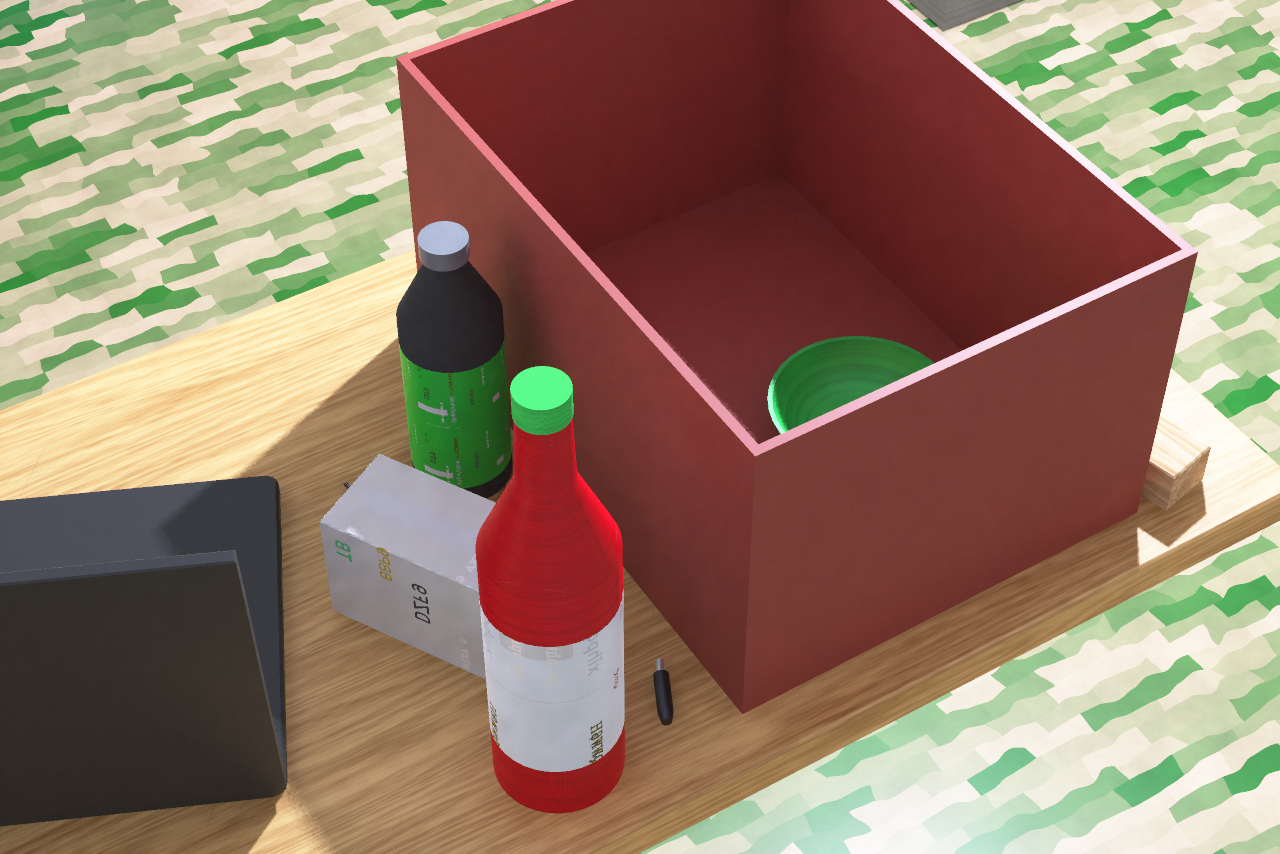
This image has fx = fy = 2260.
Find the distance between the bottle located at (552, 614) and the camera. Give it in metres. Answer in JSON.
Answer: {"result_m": 1.15}
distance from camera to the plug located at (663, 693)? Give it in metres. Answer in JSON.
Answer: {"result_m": 1.32}
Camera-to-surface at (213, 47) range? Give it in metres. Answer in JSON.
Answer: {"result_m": 3.01}
